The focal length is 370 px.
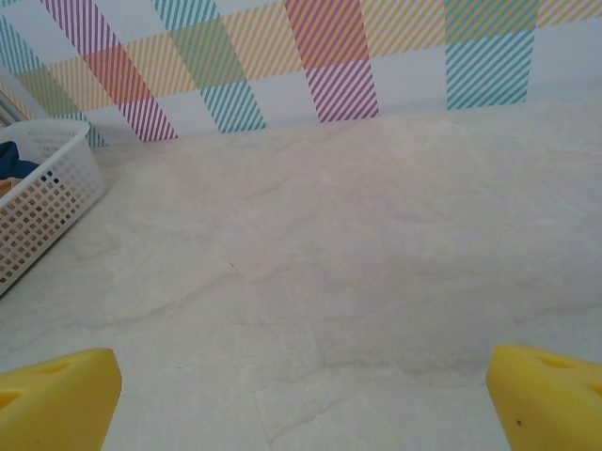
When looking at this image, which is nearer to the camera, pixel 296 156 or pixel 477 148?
pixel 477 148

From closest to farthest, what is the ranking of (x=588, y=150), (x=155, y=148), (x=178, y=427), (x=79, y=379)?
(x=79, y=379), (x=178, y=427), (x=588, y=150), (x=155, y=148)

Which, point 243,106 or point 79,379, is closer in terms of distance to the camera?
point 79,379

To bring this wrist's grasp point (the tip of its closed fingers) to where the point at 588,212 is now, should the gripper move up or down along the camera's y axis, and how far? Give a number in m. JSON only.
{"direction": "up", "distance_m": 0.047}

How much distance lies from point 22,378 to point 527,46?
500mm

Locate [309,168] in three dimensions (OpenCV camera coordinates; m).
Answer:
(0.017, -0.074, 0.470)

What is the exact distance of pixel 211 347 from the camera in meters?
0.340

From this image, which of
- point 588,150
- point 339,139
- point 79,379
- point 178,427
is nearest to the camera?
point 79,379

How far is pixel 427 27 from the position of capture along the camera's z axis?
410mm

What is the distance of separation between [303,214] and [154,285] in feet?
0.612

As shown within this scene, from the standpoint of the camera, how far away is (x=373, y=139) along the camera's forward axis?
1.540 ft

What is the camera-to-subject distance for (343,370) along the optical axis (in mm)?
288

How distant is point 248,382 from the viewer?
30.6 cm

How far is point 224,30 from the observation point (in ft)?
1.563

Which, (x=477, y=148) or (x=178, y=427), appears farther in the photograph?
(x=477, y=148)

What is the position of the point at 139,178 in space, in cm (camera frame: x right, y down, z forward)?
(-25.2, -7.8, 59.1)

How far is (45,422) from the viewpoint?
69 mm

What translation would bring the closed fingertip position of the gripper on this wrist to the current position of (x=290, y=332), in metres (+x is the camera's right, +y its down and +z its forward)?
(-0.007, 0.058, 0.233)

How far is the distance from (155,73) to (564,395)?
614mm

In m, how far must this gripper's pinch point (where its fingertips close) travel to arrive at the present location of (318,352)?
0.224

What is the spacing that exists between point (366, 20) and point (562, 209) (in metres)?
0.288

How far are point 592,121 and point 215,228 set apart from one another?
0.424 metres

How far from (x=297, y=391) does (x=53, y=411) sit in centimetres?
24.2

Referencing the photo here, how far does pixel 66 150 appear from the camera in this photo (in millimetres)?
490

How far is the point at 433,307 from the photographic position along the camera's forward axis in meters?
0.300

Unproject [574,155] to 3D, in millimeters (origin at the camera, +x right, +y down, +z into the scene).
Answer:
(270, -70, 356)

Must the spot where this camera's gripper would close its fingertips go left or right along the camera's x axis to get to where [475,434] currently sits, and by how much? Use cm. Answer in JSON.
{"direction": "right", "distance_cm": 11.3}
